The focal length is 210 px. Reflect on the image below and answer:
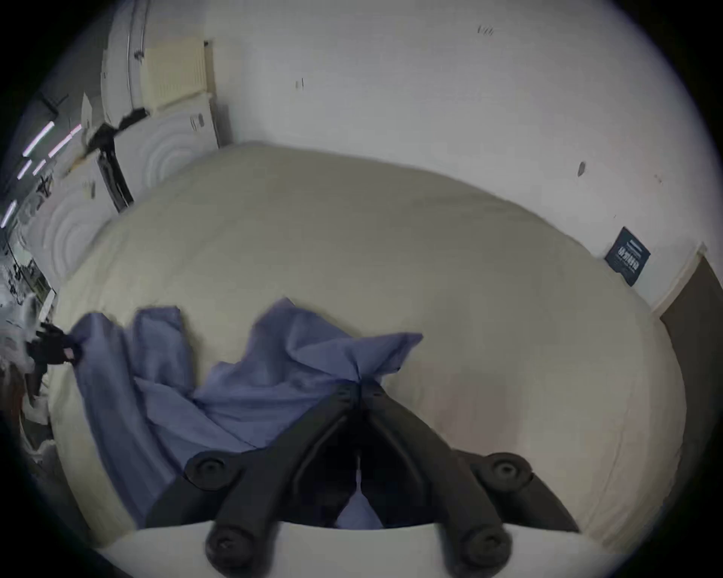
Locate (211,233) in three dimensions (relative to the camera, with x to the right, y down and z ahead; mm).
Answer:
(-257, -96, 301)

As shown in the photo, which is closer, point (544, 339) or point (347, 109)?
point (544, 339)

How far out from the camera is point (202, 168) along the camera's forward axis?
0.590 metres

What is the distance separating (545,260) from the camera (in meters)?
0.297

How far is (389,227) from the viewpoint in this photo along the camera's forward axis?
317 mm

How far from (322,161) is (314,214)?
13.23 inches

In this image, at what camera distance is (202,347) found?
0.178 meters

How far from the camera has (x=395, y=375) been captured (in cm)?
17.5

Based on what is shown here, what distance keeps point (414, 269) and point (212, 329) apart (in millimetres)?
244

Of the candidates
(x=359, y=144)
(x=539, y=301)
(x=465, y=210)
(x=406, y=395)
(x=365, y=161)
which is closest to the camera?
(x=406, y=395)

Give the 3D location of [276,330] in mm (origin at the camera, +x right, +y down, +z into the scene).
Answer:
(-78, 38, 186)

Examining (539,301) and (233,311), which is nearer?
(233,311)

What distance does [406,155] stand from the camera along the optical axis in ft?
1.893

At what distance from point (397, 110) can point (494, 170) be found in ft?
1.096

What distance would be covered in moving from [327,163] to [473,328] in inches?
22.00

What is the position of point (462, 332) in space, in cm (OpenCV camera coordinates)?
(10.5, 4.4, 20.3)

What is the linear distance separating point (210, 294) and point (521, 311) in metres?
0.390

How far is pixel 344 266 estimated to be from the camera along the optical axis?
257 mm

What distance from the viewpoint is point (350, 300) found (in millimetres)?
225

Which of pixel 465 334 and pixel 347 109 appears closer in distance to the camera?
pixel 465 334

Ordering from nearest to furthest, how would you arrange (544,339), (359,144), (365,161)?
(544,339) < (365,161) < (359,144)

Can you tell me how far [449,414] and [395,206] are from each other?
0.331 metres

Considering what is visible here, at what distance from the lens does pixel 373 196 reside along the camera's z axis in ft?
1.264
